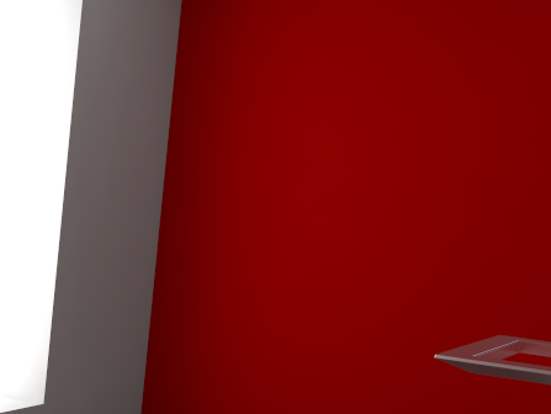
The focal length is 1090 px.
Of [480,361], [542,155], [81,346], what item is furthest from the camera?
[81,346]

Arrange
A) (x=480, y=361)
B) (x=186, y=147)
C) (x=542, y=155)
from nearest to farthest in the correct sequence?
1. (x=480, y=361)
2. (x=542, y=155)
3. (x=186, y=147)

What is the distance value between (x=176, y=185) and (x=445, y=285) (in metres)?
1.65

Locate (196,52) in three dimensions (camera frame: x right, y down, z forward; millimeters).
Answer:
(-431, -857, 6180)

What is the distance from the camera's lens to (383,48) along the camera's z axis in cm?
571

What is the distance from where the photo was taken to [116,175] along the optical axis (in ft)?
19.1

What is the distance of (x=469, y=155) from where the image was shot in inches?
216

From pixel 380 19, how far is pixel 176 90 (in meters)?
1.25

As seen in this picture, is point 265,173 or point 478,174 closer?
point 478,174

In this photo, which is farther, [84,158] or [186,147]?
[186,147]

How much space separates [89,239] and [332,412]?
154 cm

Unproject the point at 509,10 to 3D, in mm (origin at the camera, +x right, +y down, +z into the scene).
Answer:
(1174, -989, 5432)

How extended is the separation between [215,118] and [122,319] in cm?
121

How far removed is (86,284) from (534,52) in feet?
8.33

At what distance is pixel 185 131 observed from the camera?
619cm

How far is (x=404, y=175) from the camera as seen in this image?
222 inches

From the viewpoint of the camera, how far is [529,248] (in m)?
5.34

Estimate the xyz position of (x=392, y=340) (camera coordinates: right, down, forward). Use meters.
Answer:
(0.61, 0.69, 5.62)

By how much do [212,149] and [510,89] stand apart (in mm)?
1698

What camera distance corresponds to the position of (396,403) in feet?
18.4

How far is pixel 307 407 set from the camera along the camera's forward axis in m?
5.81

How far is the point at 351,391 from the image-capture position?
571cm

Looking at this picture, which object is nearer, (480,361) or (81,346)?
(480,361)
